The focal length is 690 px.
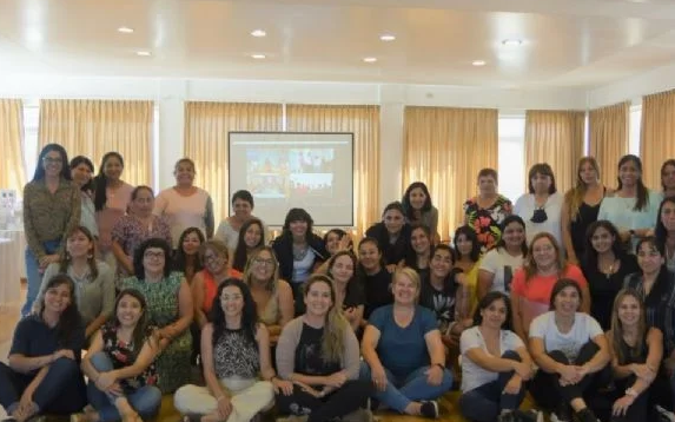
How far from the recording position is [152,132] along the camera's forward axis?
9.80 m

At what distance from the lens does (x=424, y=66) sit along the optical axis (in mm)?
8255

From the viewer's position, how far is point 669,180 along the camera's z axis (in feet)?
15.2

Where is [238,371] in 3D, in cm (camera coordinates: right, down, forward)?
(-55, 90, 389)

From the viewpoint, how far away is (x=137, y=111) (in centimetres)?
973

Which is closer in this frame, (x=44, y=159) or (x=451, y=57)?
(x=44, y=159)

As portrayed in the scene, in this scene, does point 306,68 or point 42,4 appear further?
point 306,68

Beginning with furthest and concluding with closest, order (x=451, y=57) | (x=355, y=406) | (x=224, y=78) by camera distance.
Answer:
(x=224, y=78)
(x=451, y=57)
(x=355, y=406)

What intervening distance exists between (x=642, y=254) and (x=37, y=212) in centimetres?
371

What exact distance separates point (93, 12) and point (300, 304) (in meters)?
3.09

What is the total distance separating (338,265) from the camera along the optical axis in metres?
4.37

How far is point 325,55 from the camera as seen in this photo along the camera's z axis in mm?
7624

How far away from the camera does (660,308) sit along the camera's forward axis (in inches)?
156

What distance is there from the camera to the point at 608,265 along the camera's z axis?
14.3 ft

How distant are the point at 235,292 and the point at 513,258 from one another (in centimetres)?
193

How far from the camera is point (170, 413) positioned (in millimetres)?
4055

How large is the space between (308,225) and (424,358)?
4.38ft

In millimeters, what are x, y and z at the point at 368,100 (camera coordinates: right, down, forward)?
(446, -1600, 10040)

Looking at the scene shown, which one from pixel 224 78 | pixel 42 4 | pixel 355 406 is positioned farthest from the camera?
pixel 224 78

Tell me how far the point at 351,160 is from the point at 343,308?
5808mm

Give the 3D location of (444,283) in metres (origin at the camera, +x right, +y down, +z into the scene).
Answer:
(0.72, 0.49, 4.65)

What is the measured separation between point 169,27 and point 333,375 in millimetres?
3922

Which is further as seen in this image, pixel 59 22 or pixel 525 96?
pixel 525 96
